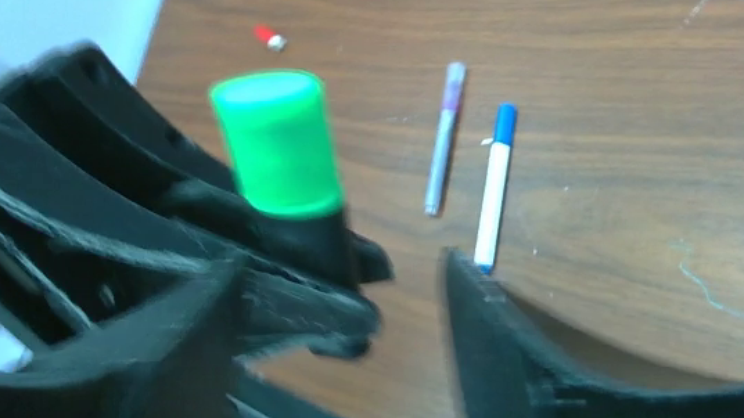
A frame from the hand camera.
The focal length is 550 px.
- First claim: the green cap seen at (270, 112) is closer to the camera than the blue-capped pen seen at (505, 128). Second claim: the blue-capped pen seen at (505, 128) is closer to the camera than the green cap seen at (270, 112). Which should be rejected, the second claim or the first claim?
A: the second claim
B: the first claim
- A: the second claim
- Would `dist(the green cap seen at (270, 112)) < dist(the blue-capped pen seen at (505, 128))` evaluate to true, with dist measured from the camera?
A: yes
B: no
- A: yes
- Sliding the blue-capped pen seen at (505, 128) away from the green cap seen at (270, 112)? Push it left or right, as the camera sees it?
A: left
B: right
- B: right
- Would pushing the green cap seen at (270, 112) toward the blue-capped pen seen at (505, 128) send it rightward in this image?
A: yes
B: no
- A: yes
